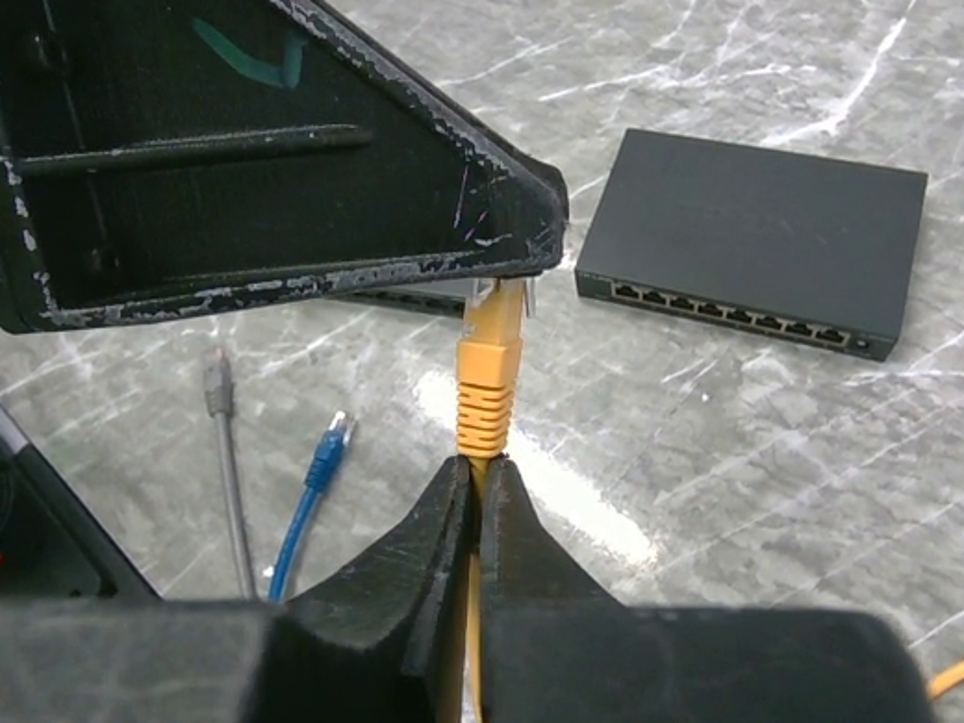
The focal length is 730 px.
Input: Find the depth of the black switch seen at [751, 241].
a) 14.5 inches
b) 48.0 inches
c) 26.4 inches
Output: a)
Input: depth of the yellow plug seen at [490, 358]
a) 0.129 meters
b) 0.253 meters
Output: a)
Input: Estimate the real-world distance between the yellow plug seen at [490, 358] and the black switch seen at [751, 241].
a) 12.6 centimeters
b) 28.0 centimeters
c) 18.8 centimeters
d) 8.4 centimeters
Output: b)
